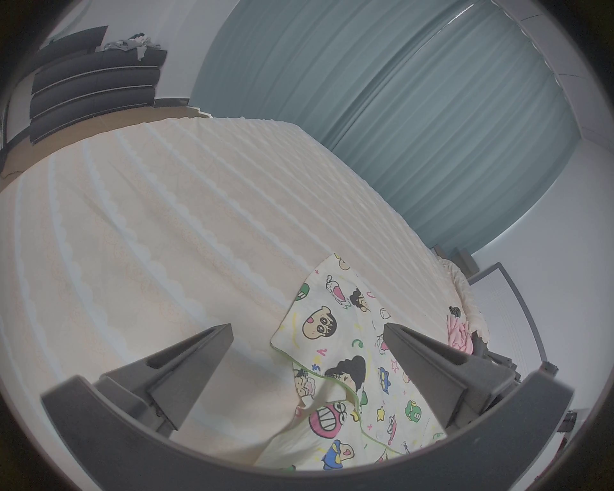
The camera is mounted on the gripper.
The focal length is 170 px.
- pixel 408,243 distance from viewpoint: 76 cm
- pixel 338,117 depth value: 103 cm
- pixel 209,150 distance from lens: 30 cm
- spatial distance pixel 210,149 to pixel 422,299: 75 cm
